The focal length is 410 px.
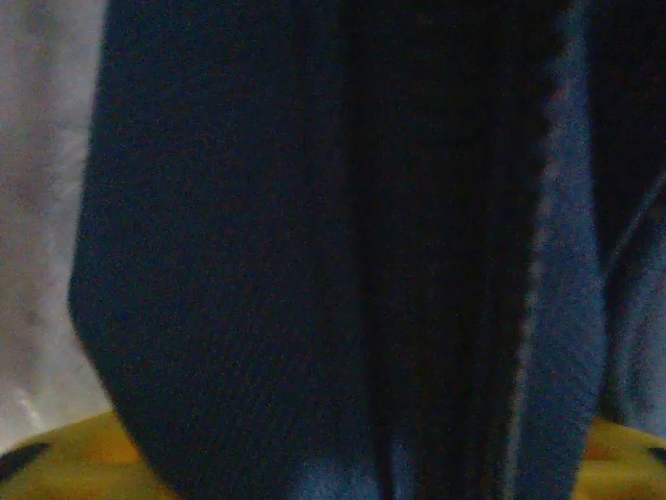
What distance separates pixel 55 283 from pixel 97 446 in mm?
26

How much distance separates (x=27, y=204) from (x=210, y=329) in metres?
0.030

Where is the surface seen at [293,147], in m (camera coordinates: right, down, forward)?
(-0.005, -0.015, 0.061)

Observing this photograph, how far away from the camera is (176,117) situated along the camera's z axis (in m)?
0.059

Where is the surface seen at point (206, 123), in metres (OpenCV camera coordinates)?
(-0.018, -0.019, 0.060)

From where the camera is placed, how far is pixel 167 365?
0.056 meters

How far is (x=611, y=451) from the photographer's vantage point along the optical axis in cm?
6.1

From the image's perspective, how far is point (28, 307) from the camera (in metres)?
0.062

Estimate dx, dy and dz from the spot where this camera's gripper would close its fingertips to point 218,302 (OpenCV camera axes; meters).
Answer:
(-0.017, -0.027, -0.038)

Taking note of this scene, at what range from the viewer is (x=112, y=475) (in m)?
0.057

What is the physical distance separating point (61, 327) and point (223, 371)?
32mm

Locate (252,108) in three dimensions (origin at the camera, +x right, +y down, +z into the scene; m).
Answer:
(-0.012, -0.021, 0.061)

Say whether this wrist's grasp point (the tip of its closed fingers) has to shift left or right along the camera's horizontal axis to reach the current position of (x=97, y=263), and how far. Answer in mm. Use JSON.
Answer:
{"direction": "left", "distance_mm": 36}

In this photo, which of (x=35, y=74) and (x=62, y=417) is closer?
(x=35, y=74)

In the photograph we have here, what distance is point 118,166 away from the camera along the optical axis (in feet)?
0.189

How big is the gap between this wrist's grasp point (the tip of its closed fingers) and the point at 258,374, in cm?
4.3

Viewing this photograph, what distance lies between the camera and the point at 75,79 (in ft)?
0.167

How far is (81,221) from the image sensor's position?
0.060m

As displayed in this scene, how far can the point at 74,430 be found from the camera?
0.067 metres

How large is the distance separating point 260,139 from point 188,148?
0.034 feet

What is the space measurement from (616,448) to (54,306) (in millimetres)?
90

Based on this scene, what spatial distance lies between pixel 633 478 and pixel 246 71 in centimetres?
7.9

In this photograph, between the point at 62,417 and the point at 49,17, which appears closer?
the point at 49,17
